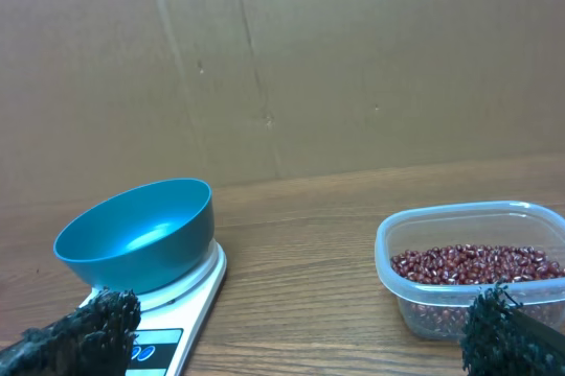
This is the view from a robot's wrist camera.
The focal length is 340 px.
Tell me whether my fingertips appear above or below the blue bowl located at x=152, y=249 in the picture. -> In the picture, the fingertips are below the blue bowl located at x=152, y=249.
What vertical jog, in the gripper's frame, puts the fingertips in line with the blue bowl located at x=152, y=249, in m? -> The gripper's vertical error to the blue bowl located at x=152, y=249, expressed in its own frame, is 0.112 m down.
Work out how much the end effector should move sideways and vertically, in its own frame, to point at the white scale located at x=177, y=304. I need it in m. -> Go 0.133 m to the left and 0.184 m down.
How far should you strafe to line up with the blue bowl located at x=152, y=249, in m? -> 0.144 m to the left, roughly.
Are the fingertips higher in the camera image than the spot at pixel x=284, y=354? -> Yes.
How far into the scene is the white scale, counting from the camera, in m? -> Roughly 0.348 m from the viewpoint.
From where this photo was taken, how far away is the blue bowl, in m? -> The blue bowl sits about 0.314 m away.
